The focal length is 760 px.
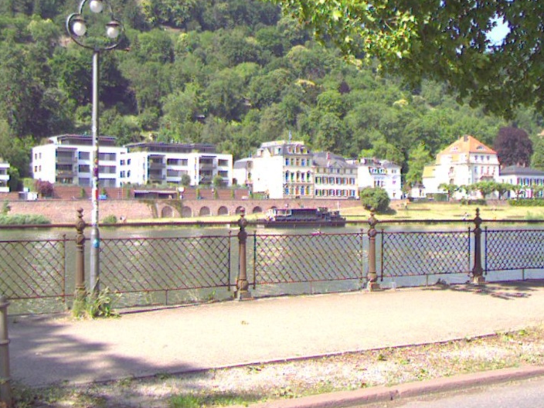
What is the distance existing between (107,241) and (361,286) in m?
4.31

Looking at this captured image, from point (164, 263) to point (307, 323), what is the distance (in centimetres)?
260

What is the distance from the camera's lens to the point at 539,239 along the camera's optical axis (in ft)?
49.6

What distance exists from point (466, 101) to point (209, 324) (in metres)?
6.74

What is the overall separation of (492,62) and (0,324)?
53.3ft

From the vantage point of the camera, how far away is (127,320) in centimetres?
895

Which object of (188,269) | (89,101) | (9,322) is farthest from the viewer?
(188,269)

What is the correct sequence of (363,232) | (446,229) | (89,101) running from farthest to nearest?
(446,229) → (363,232) → (89,101)

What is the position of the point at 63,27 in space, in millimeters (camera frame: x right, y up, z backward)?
(-2561, 2072, -9119)

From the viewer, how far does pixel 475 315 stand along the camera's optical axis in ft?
32.5

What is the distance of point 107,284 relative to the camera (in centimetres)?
963

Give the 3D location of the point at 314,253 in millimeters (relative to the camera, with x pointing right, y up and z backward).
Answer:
(641, -750, -11966)

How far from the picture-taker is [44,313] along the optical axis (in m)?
9.12

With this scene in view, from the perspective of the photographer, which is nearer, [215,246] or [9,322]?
[9,322]

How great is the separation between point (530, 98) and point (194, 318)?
13.8 meters

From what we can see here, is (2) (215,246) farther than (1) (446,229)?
No

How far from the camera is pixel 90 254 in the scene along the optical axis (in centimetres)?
933

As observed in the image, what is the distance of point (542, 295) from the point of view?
38.3 feet

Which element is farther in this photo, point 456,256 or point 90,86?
point 456,256

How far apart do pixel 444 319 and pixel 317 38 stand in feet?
14.0

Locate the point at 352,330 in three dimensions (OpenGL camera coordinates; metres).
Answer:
(0.88, -1.36, -8.63)

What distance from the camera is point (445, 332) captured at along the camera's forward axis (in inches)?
349

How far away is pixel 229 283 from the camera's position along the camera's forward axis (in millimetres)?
11190
